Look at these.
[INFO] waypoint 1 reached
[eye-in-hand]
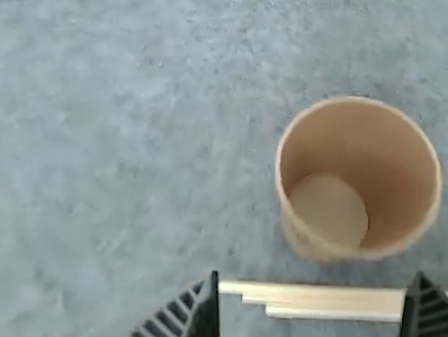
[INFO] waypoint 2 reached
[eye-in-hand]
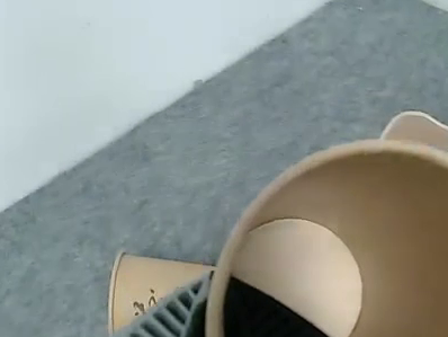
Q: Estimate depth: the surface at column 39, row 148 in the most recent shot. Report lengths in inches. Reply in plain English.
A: It's 20.8 inches away.
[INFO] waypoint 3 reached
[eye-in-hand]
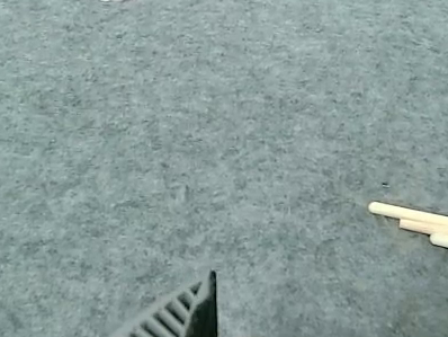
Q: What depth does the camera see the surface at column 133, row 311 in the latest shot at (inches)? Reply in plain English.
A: I'd say 8.0 inches.
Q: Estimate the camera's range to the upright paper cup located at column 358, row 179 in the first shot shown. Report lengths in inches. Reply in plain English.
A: Its depth is about 11.0 inches.
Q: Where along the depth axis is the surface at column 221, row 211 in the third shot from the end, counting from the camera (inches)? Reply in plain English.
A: About 11.5 inches from the camera.
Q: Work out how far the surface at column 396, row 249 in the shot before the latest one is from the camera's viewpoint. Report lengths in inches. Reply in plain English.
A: About 6.4 inches.
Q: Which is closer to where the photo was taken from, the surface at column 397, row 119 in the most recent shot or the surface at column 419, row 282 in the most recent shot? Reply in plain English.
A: The surface at column 419, row 282 in the most recent shot sits closer.
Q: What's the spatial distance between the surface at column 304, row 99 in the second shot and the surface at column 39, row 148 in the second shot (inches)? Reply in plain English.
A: I'd say 10.6 inches.
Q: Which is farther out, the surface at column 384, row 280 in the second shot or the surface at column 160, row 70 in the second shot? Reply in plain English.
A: The surface at column 160, row 70 in the second shot, it's more distant.
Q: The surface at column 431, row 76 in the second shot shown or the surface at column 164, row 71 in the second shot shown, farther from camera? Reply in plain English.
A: My answer is the surface at column 164, row 71 in the second shot shown.
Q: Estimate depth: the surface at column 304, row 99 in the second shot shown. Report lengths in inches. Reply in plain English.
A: 19.2 inches, roughly.
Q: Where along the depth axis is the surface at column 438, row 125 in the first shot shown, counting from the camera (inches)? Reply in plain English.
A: Its depth is about 11.8 inches.
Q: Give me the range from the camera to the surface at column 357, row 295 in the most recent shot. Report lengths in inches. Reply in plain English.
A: Roughly 7.8 inches.
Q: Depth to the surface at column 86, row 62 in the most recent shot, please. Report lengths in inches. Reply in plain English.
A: That's 11.8 inches.
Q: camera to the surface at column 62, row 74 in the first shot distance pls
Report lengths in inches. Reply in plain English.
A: It's 12.8 inches away.
